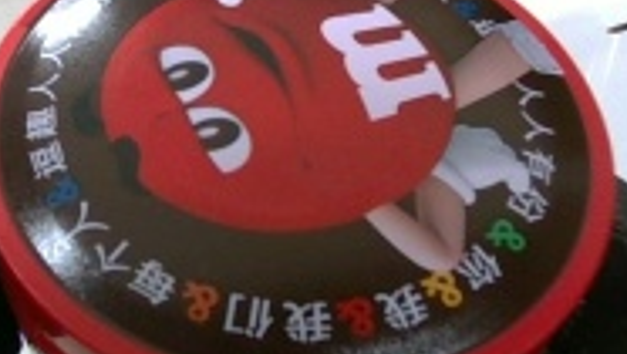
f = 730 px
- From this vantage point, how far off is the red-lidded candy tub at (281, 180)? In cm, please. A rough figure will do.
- 7 centimetres.
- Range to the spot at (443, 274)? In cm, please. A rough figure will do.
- 7 centimetres.
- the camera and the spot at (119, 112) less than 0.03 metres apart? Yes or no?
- No.
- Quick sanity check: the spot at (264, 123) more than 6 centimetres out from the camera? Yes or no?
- Yes.
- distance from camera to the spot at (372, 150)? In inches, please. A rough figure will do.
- 3 inches.
